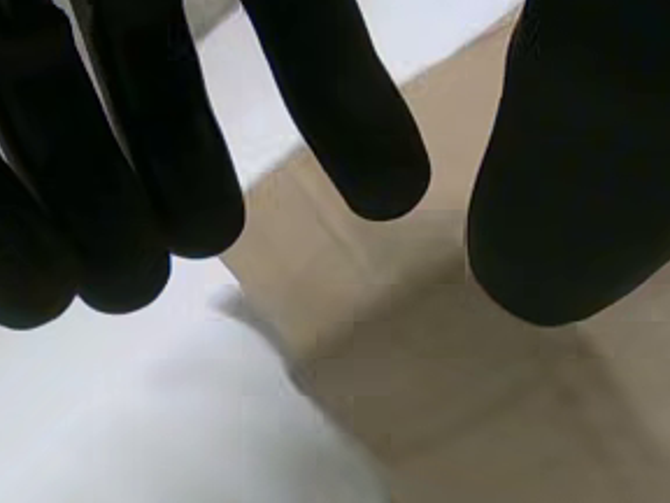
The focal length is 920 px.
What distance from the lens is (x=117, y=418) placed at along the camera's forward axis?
0.279 m

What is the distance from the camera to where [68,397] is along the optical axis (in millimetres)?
310

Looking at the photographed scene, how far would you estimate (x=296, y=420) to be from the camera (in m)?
0.230

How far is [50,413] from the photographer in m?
0.308

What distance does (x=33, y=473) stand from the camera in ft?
0.920

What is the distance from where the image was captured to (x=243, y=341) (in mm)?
276
